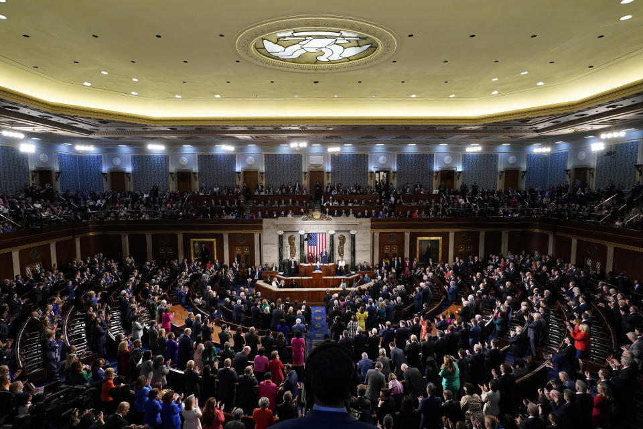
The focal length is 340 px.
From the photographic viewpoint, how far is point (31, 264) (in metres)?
16.8

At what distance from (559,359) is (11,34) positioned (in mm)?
16400

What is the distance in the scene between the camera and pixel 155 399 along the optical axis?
5.69 meters

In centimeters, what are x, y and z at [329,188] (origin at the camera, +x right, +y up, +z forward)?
(61, 189, 2494)

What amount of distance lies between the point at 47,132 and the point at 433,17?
21.8m

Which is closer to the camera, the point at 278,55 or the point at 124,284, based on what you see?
the point at 278,55

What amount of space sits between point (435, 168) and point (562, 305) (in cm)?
1615

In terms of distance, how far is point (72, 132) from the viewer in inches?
767

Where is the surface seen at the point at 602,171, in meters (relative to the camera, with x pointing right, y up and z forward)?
(18.42, 2.79, 22.36)

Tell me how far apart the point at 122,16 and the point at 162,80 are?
5238 millimetres

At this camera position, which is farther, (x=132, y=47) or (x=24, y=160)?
(x=24, y=160)

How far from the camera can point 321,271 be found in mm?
19297

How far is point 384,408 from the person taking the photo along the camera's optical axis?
5660mm

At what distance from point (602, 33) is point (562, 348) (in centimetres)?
888

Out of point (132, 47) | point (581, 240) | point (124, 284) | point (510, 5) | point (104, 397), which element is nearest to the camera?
point (104, 397)

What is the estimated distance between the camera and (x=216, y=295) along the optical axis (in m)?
15.1

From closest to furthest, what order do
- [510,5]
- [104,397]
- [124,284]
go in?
[104,397], [510,5], [124,284]

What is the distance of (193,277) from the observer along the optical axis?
1820 cm

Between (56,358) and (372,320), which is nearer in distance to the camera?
(56,358)

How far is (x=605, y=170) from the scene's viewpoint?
22.1 m

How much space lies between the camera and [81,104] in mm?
15352

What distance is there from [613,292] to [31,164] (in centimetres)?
3100

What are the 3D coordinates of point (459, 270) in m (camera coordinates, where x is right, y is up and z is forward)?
(7.83, -3.18, 19.41)
